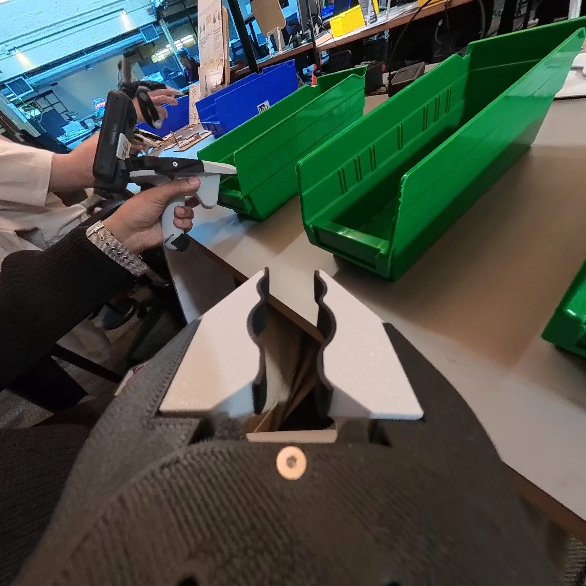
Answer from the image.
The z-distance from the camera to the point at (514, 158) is 26.5 cm.
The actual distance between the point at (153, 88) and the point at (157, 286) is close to 89.6 cm.
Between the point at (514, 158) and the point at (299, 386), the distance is 34.2 cm.
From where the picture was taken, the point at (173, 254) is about 70.7 cm away.
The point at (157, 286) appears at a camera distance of 134.3 cm.
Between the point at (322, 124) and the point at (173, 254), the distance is 53.4 cm.
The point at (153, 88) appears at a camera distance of 73.3 cm.
